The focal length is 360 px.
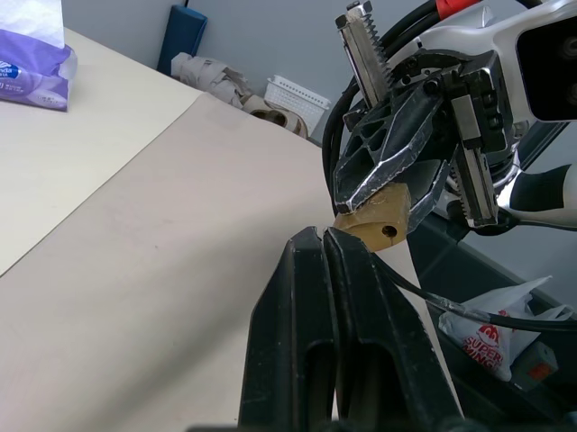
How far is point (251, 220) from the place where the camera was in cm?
39.3

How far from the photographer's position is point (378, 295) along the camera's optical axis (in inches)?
2.64

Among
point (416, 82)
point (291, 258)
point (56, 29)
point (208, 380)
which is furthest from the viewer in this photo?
point (56, 29)

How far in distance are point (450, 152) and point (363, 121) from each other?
0.132 feet

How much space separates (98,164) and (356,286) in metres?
0.367

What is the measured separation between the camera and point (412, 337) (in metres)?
0.061

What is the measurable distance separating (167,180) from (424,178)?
0.320 metres

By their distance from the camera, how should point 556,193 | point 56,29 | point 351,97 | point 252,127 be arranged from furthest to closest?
point 252,127 → point 56,29 → point 556,193 → point 351,97

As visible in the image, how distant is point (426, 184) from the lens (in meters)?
0.128

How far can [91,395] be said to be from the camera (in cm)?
19.3

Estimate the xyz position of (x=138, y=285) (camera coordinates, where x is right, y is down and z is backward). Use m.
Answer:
(-0.112, 0.051, -0.264)

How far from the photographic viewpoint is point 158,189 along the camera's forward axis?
1.216 feet

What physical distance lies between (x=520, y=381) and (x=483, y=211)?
89.6 cm

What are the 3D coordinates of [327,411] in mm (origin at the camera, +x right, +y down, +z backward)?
(7, 35, -63)

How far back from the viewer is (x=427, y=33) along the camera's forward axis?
0.524ft

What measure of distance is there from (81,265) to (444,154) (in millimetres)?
250

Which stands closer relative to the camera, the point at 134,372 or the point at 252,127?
the point at 134,372

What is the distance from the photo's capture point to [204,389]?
222 mm

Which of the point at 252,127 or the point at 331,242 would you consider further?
the point at 252,127

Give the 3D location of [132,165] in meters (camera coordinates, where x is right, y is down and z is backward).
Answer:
(-0.170, -0.057, -0.388)

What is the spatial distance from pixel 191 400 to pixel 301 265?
183 mm

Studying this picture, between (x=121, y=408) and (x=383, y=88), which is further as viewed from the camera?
(x=121, y=408)

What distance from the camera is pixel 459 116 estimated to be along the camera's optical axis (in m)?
0.143
